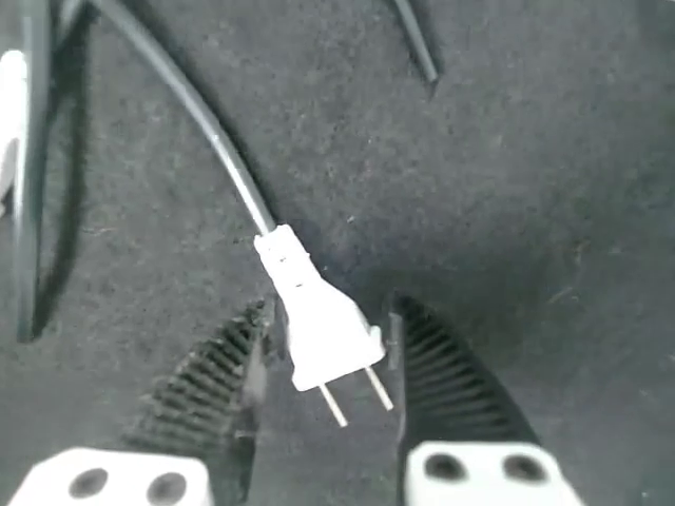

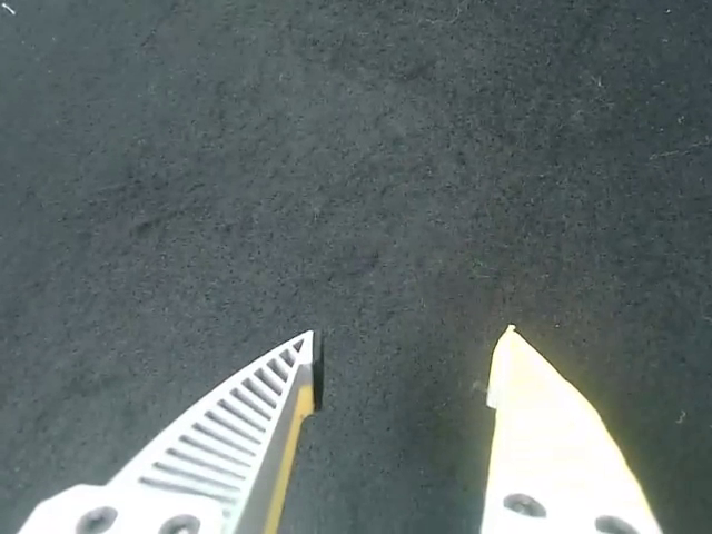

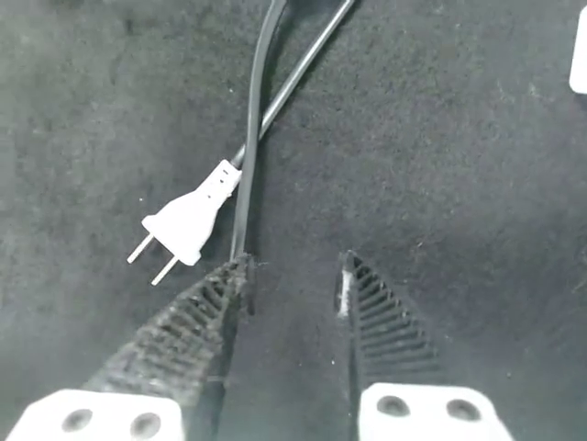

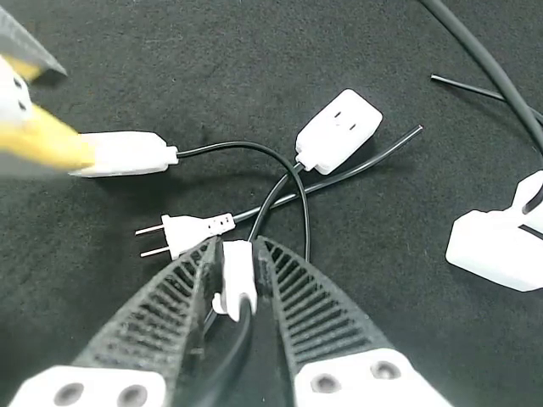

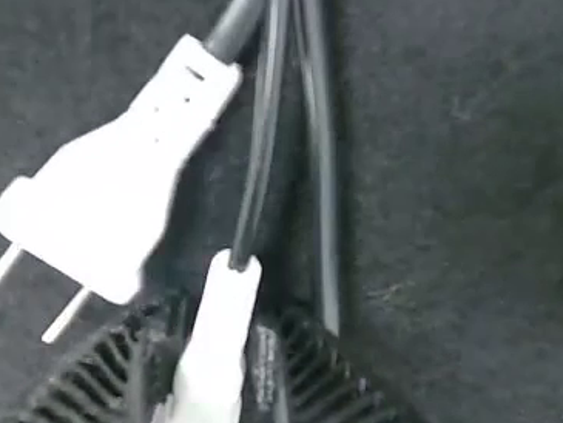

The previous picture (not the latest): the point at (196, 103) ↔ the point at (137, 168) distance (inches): 3
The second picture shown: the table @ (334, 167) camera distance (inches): 8
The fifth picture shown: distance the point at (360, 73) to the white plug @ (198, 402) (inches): 2
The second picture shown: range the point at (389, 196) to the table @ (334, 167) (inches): 1
